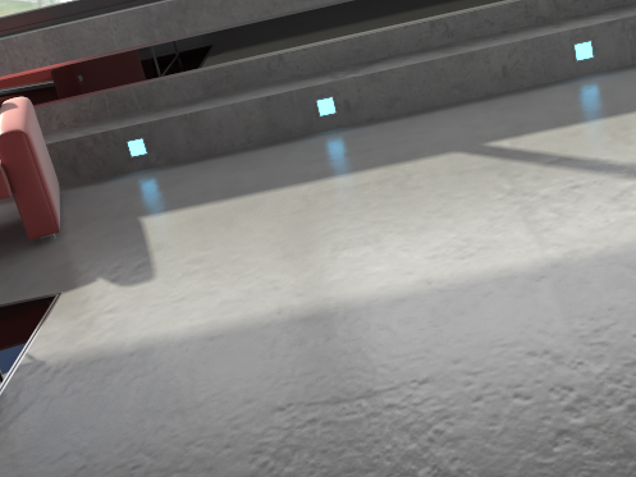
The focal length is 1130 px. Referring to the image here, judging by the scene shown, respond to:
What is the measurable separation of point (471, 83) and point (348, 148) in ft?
3.21

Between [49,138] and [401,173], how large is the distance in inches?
105

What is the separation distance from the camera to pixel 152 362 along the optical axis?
15.1ft

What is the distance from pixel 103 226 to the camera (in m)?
6.50

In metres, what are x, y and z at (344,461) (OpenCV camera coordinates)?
(0.08, 0.70, 3.56)

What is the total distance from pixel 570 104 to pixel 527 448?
11.9ft

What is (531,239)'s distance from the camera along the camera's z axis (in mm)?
4871

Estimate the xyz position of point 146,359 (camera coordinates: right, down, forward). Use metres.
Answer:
(-0.70, 0.50, 4.64)

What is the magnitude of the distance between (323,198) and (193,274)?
950mm

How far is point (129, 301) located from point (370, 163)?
1792mm

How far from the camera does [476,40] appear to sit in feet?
24.2

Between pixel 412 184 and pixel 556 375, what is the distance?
2313 millimetres

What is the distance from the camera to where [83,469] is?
12.8ft

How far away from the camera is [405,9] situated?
743 cm

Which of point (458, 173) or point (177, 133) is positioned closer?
point (458, 173)

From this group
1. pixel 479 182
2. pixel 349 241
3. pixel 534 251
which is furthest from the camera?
pixel 479 182

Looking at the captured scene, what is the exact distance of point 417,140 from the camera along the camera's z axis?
6.66m

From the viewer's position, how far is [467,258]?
4840 mm

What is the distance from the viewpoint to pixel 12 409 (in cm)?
450

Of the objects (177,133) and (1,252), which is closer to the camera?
(1,252)

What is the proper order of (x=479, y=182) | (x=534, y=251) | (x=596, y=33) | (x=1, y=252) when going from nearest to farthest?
(x=534, y=251)
(x=479, y=182)
(x=1, y=252)
(x=596, y=33)

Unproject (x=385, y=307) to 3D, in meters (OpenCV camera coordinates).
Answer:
(0.27, 0.28, 4.57)
